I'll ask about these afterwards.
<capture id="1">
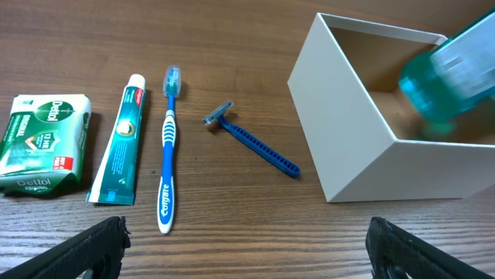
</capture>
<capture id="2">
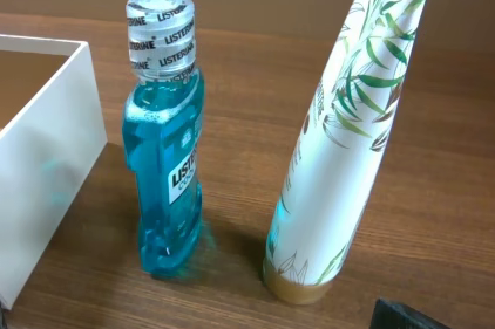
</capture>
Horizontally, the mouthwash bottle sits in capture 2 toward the left.
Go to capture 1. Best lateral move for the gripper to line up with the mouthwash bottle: right.
